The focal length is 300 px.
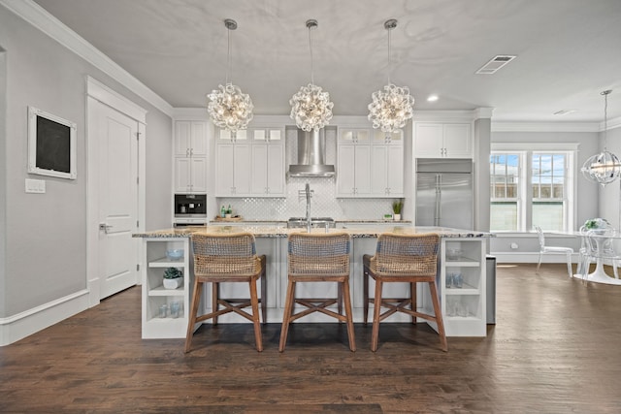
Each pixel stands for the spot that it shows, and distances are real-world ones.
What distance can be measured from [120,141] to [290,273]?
3.08m

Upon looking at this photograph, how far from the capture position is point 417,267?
226cm

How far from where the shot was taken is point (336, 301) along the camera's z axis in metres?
2.49

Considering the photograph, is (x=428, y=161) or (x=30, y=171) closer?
(x=30, y=171)

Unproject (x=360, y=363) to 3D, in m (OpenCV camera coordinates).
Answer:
(0.35, 1.09, 2.09)

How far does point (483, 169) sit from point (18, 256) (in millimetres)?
6049

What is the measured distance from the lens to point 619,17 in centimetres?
267

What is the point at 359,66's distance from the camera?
359 centimetres

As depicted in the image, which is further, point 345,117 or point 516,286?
point 345,117

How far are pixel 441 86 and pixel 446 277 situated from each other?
2.83m

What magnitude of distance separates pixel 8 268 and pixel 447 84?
5.12 meters

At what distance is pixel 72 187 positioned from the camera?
3031 millimetres

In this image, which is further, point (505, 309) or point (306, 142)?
point (306, 142)

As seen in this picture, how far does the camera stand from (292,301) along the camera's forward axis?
2361mm

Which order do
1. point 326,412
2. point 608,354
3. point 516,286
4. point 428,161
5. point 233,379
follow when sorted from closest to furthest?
1. point 326,412
2. point 233,379
3. point 608,354
4. point 516,286
5. point 428,161

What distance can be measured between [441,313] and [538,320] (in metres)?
1.23

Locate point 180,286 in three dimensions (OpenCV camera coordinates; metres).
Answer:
(-1.11, 0.68, 2.58)

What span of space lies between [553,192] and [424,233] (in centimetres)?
581

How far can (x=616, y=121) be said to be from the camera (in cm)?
575

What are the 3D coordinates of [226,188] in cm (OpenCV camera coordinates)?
(-150, -33, 538)

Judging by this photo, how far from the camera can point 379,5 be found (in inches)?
98.0

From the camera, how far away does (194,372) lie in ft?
6.48

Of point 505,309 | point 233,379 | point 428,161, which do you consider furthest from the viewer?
point 428,161
